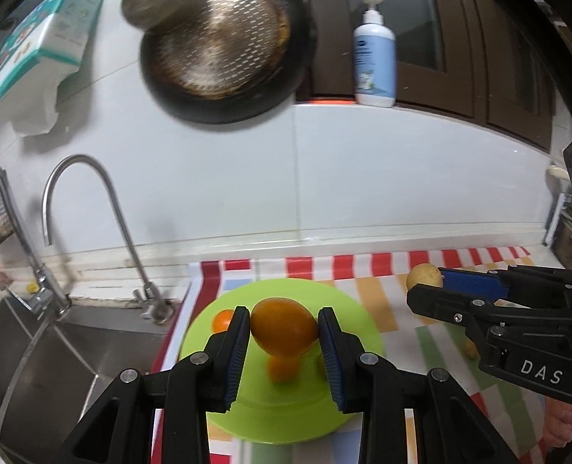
Operator: How far off is point 222,65 from point 381,244 (mm)? Format: JSON
Robot: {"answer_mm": 341}
Operator: Tell me how far into the scene the orange @ 285,327 sits, measured from the camera. Give it in mm. Format: JSON
Robot: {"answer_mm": 107}
Operator: I want to know how far the green plate @ 349,304 is from the orange @ 285,327. Give it in mm. Format: JSON
Robot: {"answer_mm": 197}
Operator: At what distance from the camera does the green plate @ 349,304 appear (mm)? Format: JSON
Robot: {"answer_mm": 282}
Operator: What's the depth to point 470,134 (mm)? Format: JSON
Robot: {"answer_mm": 294}
Operator: Which object has the greater depth, point 222,65 or point 236,190? Format: JSON
Robot: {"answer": "point 236,190"}
Operator: How far apart are point 410,228 and point 236,190 in real space, point to point (mm)? Format: JSON
Robot: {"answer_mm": 289}
